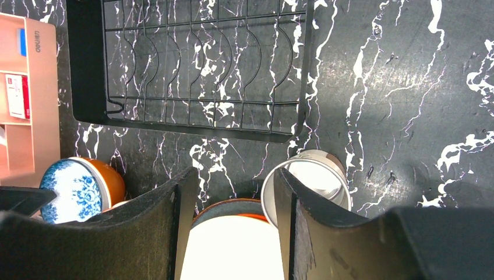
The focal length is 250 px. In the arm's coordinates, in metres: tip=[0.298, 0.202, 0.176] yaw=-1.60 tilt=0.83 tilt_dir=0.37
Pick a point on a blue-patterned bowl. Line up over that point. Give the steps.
Blue-patterned bowl: at (67, 179)
Going straight down, the gripper lands at: (292, 141)
Error right in the picture ≈ -0.332 m
Error up in the picture ≈ -0.068 m
Picture right, in the arm's axes = (cos(yaw), sin(yaw)) = (cos(-1.60), sin(-1.60)) = (-0.029, -1.000)
Picture up, in the arm's axes = (-sin(yaw), cos(yaw)) = (1.000, -0.029)
Move = error right · picture right + error up · picture up = -0.332 · (-0.029, -1.000) + (-0.068) · (1.000, -0.029) = (-0.058, 0.334) m
Goal = tip + move = (0.298, 0.202) + (-0.058, 0.334) = (0.240, 0.536) m
Length of the move = √((-0.058)² + 0.334²) = 0.339 m
Already lined up (within 0.02 m)? 0.339 ≥ 0.02, so no
